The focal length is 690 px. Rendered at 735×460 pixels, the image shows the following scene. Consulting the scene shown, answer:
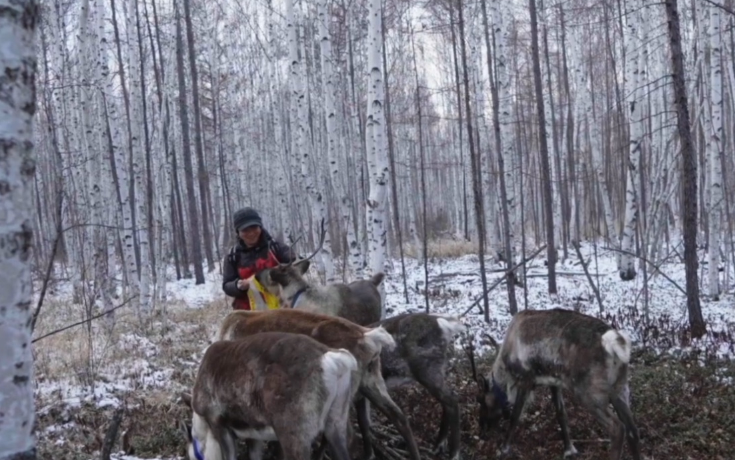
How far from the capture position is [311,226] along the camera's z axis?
1831 cm

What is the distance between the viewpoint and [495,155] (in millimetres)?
29938

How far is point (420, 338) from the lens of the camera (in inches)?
243

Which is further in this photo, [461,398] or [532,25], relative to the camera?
[532,25]

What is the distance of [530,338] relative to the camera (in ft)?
19.7

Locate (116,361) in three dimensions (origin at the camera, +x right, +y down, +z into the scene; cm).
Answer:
(-346, 182, 954)

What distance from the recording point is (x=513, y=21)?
23.3 metres

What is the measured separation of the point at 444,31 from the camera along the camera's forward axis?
910 inches

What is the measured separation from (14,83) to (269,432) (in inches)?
119

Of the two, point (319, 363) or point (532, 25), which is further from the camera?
point (532, 25)

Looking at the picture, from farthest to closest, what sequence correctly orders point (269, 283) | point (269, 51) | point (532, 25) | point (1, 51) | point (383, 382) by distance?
point (269, 51)
point (532, 25)
point (269, 283)
point (383, 382)
point (1, 51)

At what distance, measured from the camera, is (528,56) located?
2515 centimetres

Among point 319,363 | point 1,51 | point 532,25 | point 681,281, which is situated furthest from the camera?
point 681,281

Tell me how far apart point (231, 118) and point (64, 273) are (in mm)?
9311

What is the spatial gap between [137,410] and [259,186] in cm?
2728

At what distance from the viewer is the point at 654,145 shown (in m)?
19.8

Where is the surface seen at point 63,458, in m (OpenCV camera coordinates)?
(-2.56, 1.93, 5.81)

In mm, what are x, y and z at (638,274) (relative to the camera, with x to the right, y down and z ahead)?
(6709, 1107, 16798)

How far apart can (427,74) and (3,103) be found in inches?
1380

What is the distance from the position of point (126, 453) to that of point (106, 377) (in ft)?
10.8

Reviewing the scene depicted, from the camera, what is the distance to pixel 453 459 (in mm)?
5884

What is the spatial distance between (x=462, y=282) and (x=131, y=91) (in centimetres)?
897

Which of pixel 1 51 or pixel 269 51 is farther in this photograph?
pixel 269 51
